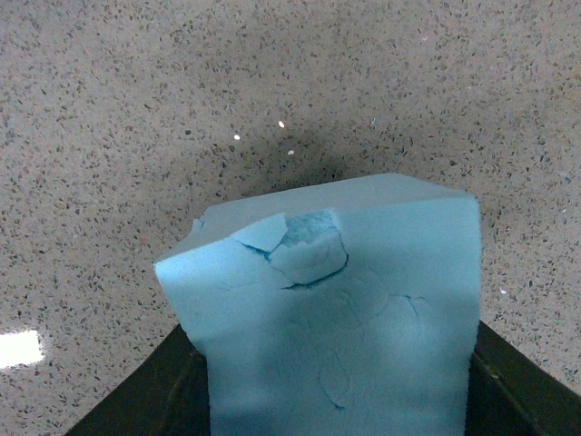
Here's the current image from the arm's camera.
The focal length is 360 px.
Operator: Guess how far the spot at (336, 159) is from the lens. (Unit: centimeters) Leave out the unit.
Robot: 19
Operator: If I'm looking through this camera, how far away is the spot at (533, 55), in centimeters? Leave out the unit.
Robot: 20
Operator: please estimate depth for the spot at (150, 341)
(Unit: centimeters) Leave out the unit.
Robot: 19
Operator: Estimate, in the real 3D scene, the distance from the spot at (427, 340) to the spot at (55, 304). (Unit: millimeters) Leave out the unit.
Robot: 190
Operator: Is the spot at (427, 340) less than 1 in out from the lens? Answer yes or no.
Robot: no
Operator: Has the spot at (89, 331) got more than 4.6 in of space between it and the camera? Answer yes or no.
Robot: yes
